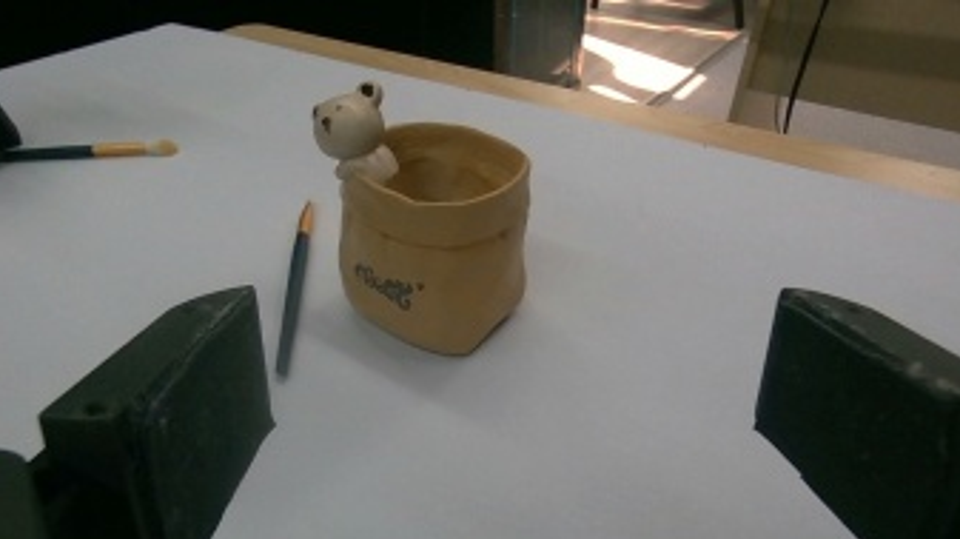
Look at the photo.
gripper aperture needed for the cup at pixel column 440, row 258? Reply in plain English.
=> The cup at pixel column 440, row 258 measures 7.7 centimeters across.
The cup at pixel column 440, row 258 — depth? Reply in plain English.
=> Relative to the camera, the cup at pixel column 440, row 258 sits at a depth of 24.0 centimeters.
